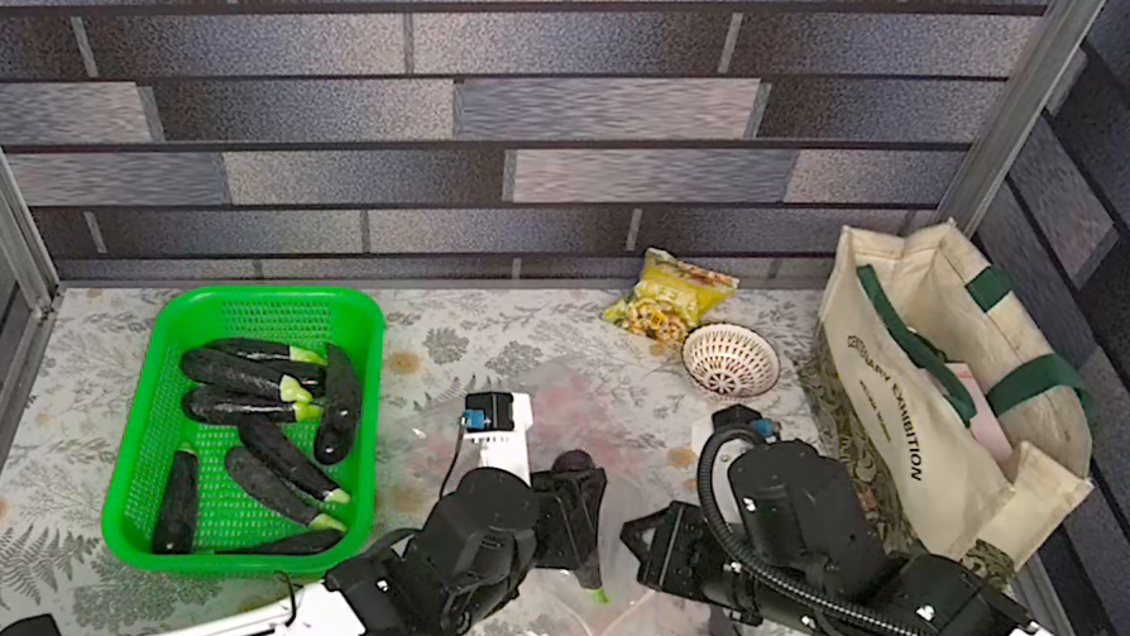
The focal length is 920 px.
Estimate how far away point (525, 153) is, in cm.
112.5
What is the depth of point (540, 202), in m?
1.179
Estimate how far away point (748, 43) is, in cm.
101.6
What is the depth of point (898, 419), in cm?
91.0
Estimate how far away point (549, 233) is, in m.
1.218
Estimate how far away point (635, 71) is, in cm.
103.4
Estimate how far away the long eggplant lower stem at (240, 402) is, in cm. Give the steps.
Edge pixels: (186, 402), (293, 402)
Actual size ≈ 12.4 cm
Size in the image = 293 - 186 = 107 px
Distance = focal length · actual size / size in the image = 920 · 12.4 / 107 = 106.6 cm
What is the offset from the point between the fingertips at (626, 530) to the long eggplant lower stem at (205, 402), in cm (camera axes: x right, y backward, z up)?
-42.3, -30.2, 9.5
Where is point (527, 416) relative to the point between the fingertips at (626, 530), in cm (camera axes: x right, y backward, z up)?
-8.4, 3.2, 9.5
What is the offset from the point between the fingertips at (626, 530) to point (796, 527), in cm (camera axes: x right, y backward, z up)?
6.1, 20.2, 3.7
